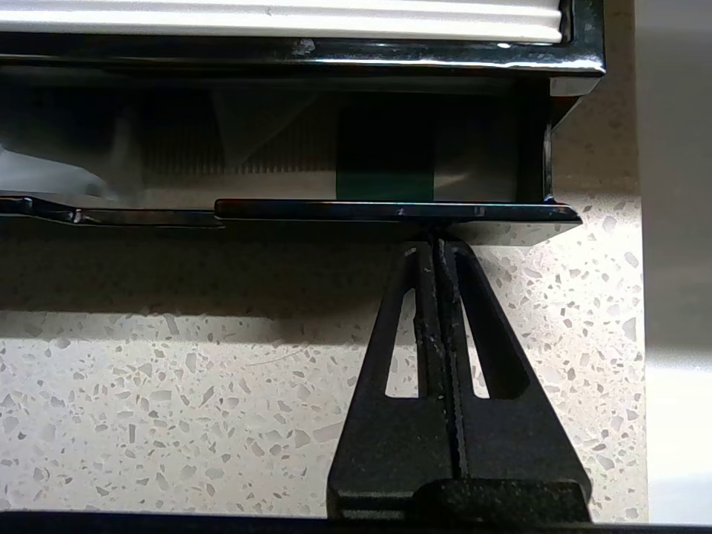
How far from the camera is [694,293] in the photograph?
0.281m

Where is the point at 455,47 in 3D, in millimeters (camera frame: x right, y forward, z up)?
(21, 101, 46)

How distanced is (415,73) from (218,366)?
0.114m

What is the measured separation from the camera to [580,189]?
0.529 feet

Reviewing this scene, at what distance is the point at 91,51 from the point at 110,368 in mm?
105

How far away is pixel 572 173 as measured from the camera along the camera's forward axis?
162 millimetres

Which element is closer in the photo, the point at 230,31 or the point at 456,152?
the point at 230,31

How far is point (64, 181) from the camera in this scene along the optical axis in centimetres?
14.1

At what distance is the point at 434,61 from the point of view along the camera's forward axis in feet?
0.331

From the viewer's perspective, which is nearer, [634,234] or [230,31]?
[230,31]

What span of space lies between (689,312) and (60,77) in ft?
1.070

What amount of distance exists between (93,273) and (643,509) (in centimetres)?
19.9

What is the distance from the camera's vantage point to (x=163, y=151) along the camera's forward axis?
0.167 metres

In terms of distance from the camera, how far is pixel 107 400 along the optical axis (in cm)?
16.7

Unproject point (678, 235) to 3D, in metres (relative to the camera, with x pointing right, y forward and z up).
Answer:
(0.199, 0.283, 0.020)

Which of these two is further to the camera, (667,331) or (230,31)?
(667,331)

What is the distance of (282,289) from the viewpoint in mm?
164

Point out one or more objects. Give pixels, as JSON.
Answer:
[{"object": "drawer tray", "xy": [393, 211]}]
